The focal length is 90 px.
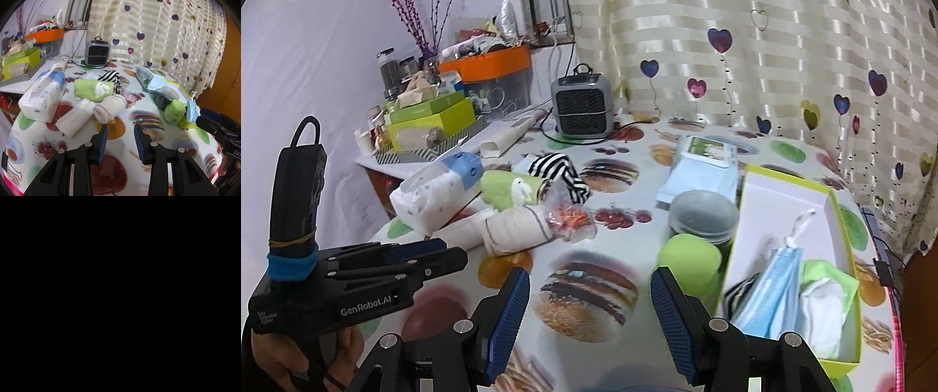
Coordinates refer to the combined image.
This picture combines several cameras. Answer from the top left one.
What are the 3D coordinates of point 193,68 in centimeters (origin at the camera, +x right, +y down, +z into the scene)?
(74.6, -34.8, 67.3)

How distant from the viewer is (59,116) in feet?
0.611

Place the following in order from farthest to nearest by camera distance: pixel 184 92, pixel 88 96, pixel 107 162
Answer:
pixel 184 92, pixel 88 96, pixel 107 162

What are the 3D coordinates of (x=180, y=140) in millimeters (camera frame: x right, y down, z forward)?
(167, 108, 204)

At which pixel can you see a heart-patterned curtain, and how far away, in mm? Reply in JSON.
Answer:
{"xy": [158, 33], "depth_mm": 485}

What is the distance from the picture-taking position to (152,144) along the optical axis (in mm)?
75

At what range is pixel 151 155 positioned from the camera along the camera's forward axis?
6.7 cm

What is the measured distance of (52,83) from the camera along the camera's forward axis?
177 millimetres

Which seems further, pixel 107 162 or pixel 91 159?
pixel 107 162

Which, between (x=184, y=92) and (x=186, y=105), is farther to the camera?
(x=184, y=92)

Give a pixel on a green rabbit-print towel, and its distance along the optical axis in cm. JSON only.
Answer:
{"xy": [93, 89], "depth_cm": 22.8}

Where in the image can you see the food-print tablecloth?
(150, 135)

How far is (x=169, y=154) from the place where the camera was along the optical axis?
0.213 ft

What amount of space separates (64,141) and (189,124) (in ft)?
1.115

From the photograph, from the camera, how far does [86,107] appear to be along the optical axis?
20.0 cm

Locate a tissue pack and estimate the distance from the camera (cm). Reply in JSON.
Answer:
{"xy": [43, 96], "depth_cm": 13.7}

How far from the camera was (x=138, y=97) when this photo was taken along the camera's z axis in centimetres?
31.0

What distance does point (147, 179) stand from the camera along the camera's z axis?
12.4cm

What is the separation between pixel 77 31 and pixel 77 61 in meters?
0.291

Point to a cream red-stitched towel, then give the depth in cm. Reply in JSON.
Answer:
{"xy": [109, 110], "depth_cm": 18.1}

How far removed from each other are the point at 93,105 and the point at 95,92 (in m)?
0.038

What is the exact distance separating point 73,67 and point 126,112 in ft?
1.126
